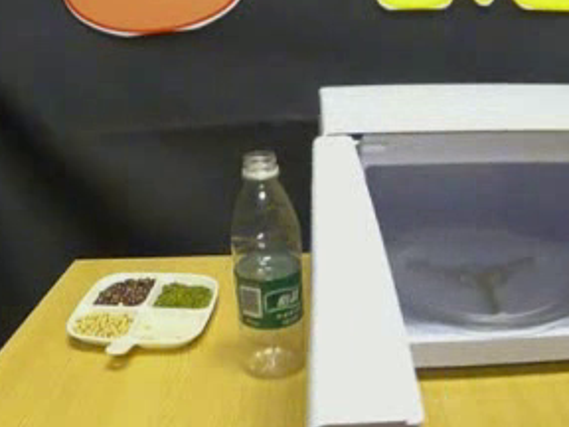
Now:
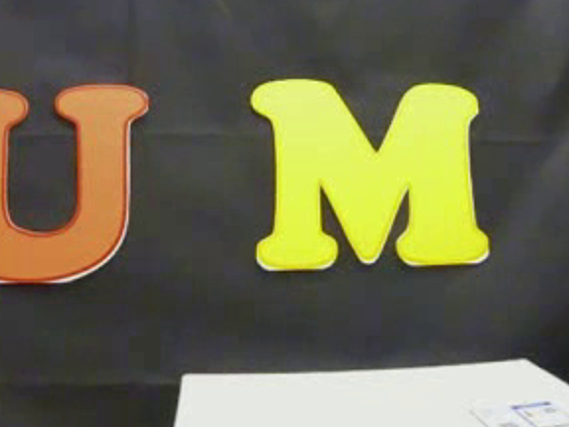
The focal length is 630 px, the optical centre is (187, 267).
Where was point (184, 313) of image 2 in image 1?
[311, 54]
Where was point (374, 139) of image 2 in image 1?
out of view
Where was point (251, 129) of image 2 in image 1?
out of view
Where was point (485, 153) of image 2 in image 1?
out of view
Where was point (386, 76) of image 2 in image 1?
out of view
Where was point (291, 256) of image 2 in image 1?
out of view
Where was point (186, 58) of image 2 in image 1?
out of view
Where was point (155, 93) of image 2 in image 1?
out of view
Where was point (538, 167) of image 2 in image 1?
out of view
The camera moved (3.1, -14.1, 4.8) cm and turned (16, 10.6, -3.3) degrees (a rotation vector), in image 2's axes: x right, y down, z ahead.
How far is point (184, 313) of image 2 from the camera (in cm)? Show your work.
Same point in image 1: (311, 54)
Lens distortion: too large to triangulate
Depth by eye ≈ 79.7 cm
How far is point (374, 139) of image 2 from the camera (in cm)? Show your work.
Same point in image 1: out of view, so can't triangulate
Depth by eye ≈ 81.1 cm
